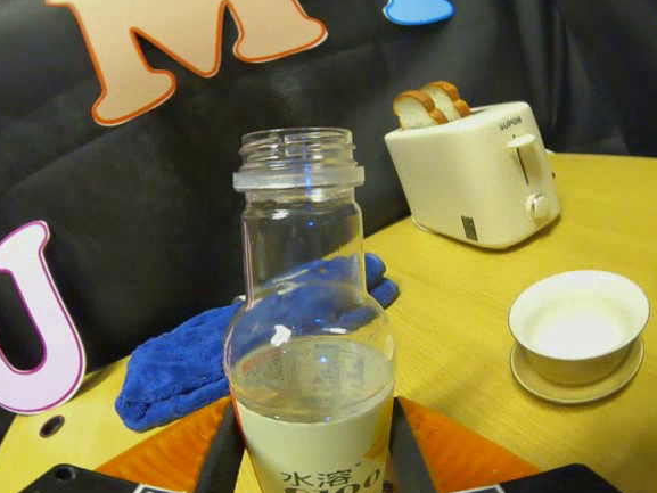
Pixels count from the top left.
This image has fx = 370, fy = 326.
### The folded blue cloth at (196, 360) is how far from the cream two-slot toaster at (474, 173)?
Approximately 34.9 cm

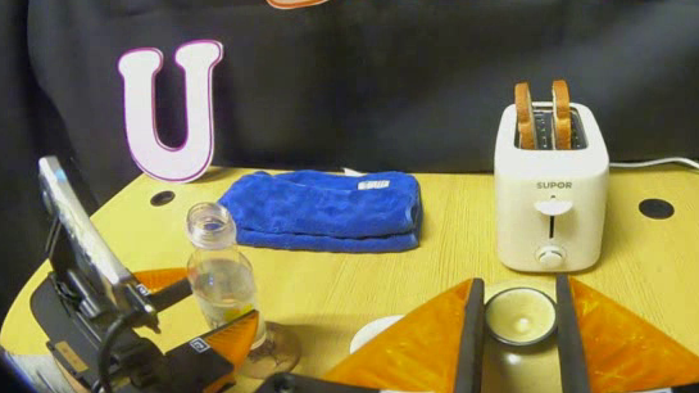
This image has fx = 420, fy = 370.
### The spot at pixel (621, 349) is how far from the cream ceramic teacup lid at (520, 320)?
Approximately 4.6 cm

